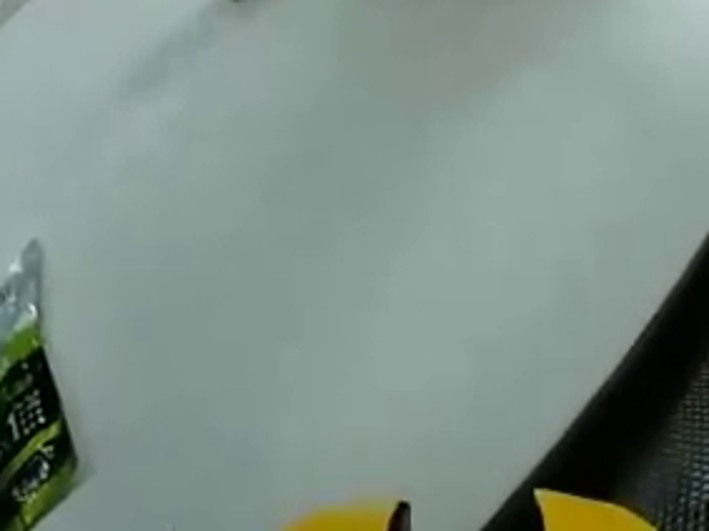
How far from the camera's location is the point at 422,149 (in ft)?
0.653

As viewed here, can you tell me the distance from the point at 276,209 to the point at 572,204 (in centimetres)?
11.2

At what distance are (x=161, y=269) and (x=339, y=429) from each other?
109 mm

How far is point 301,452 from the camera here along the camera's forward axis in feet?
0.492

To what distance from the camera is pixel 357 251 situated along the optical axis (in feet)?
0.600

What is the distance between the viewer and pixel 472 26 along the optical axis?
9.28 inches

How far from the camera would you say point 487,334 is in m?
0.150

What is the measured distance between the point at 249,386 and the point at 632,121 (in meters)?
0.168

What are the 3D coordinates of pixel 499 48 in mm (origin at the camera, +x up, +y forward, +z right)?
(99, 220, 63)

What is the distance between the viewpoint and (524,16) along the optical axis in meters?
0.229

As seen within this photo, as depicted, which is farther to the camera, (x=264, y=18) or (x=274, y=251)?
(x=264, y=18)

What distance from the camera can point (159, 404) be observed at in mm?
177

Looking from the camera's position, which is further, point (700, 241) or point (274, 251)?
point (274, 251)

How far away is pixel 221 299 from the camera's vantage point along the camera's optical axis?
192 mm

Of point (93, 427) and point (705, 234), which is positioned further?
point (93, 427)

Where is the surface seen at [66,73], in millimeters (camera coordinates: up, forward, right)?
(164, 401, -266)

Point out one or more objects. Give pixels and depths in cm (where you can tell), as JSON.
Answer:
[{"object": "green packet", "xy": [3, 407]}, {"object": "desk", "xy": [384, 151], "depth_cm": 20.5}]

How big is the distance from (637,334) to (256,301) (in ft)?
0.414
